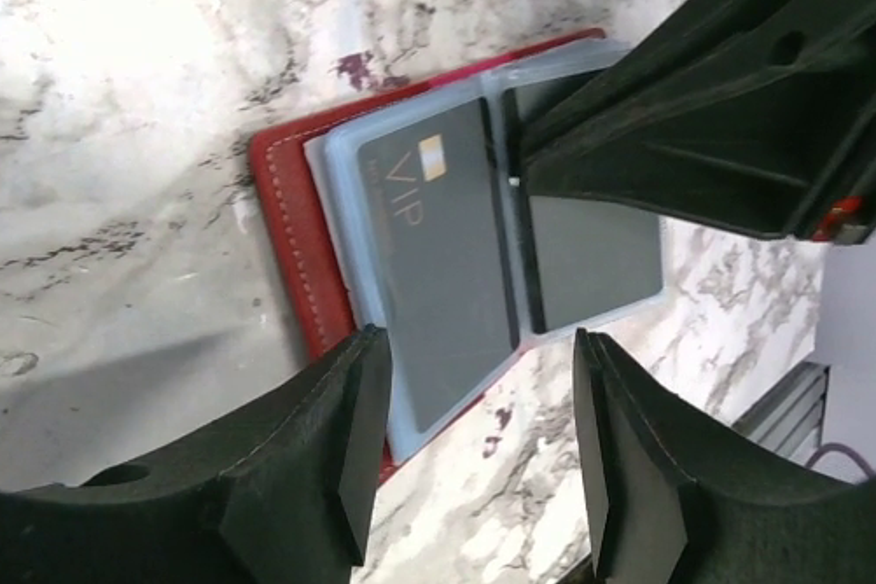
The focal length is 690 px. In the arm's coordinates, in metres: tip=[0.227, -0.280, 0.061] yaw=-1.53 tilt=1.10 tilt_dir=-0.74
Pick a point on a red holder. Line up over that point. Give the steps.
Red holder: pixel (292, 215)
Going straight down, the gripper lands at: (358, 319)
Gap right in the image ≈ -0.015 m
Gap up in the image ≈ 0.027 m
Image right, in the arm's axes = (cos(yaw), sin(yaw)) = (cos(-1.53), sin(-1.53)) = (0.041, -0.999)
Image up, in the arm's axes = (-sin(yaw), cos(yaw)) = (0.999, 0.041)
Move = gap right × image right + gap up × image up = -0.015 × (0.041, -0.999) + 0.027 × (0.999, 0.041) = (0.026, 0.016) m
New position = tip + move = (0.227, -0.280) + (0.026, 0.016) = (0.253, -0.264) m
Length of the move = √(0.026² + 0.016²) = 0.031 m
Lined up before the move (within 0.02 m)? 0.031 ≥ 0.02, so no
